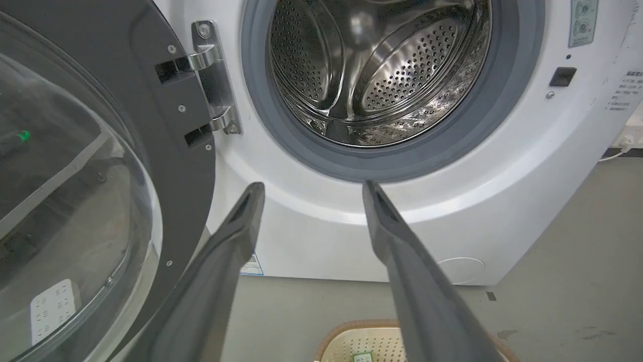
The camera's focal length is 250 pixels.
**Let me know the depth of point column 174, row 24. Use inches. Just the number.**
10.2

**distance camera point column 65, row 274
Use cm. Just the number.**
23.8

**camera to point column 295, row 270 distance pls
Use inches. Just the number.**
21.7

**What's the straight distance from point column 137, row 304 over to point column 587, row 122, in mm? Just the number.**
513

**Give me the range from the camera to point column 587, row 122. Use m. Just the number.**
0.276

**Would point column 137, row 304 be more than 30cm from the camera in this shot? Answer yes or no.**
No

